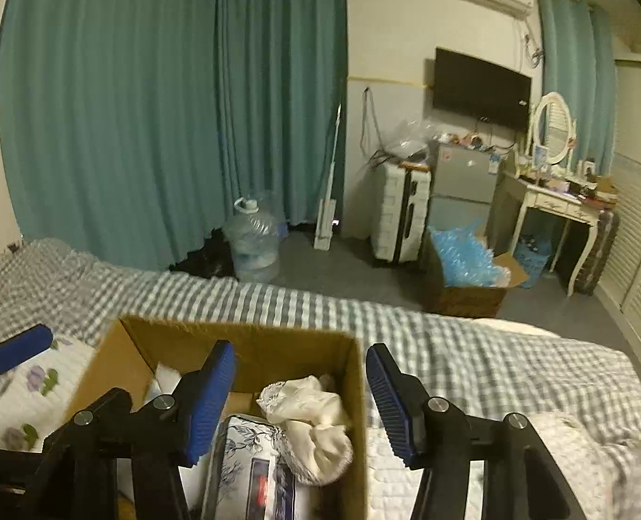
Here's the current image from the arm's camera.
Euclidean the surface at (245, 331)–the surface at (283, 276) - 149 cm
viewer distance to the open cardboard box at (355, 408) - 18 cm
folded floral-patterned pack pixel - (264, 477)
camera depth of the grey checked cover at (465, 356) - 34 cm
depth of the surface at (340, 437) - 16 cm
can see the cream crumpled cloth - yes
